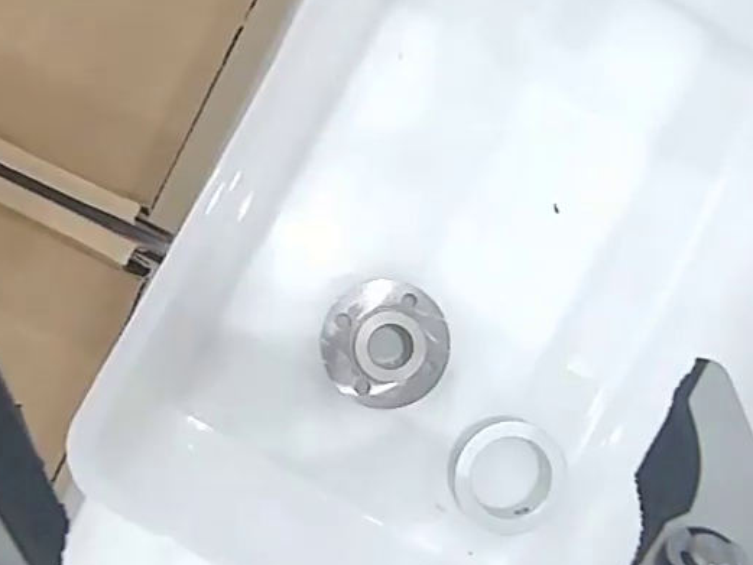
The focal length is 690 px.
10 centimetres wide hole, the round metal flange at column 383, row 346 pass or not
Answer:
Yes.
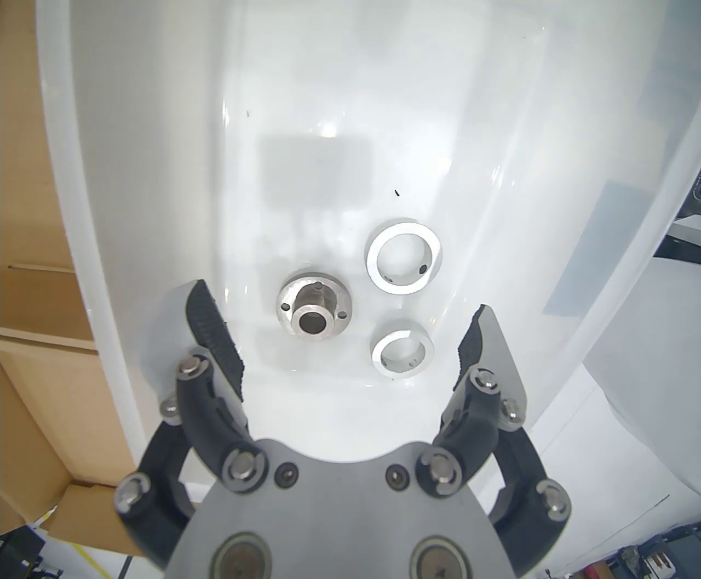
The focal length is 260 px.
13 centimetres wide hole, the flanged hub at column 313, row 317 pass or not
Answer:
Yes.
